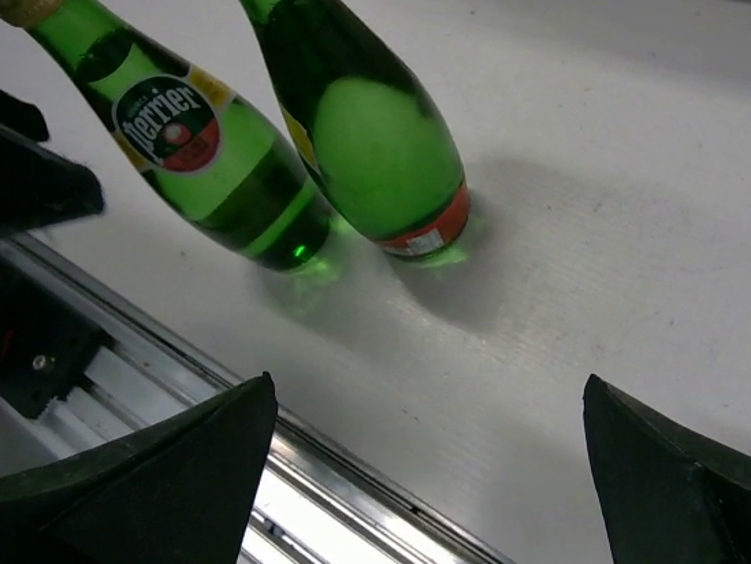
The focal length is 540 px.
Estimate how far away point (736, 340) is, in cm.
25.2
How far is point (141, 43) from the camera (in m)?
0.209
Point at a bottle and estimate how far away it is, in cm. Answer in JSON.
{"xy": [214, 158], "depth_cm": 23.8}
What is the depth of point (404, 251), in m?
0.288
